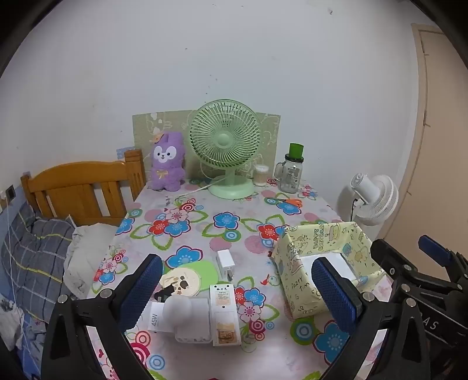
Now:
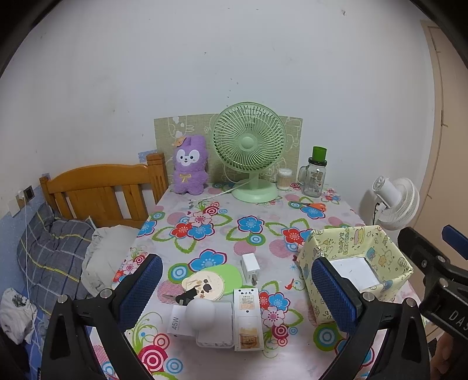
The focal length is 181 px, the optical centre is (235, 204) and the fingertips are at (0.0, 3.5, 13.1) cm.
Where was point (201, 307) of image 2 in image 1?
[178, 303]
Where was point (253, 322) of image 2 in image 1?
[230, 317]
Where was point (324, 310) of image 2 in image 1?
[299, 305]
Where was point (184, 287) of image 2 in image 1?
[161, 284]
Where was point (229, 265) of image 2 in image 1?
[205, 262]
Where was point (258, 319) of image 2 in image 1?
[234, 314]
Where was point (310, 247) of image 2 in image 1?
[283, 243]
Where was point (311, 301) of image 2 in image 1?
[287, 296]
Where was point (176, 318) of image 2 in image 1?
[155, 315]
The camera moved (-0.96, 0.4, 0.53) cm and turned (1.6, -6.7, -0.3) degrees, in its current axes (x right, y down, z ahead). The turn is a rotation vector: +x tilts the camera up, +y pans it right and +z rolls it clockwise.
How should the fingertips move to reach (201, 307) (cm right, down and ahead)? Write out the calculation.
Same point in image 1: (178, 303)
Lens distortion: too large to triangulate
Depth: about 23.9 cm
Right of the camera: about -5.3 cm
Down from the camera: about 15.6 cm
Offset = (right, down, depth) - fingertips = (-5.3, 15.6, 23.9) - (0.0, 3.5, 13.1) = (-5.3, 12.1, 10.8) cm
If I closed now, would that point be between the fingertips? no
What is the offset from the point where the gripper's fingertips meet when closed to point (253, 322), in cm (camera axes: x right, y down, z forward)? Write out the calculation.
Same point in image 1: (230, 317)
Lens distortion: too large to triangulate
Depth: about 24.0 cm
Right of the camera: about 2.8 cm
Down from the camera: about 18.6 cm
Offset = (right, down, depth) - fingertips = (2.8, 18.6, 24.0) - (0.0, 3.5, 13.1) = (2.8, 15.1, 10.9) cm
If I closed now, would that point be between the fingertips? no
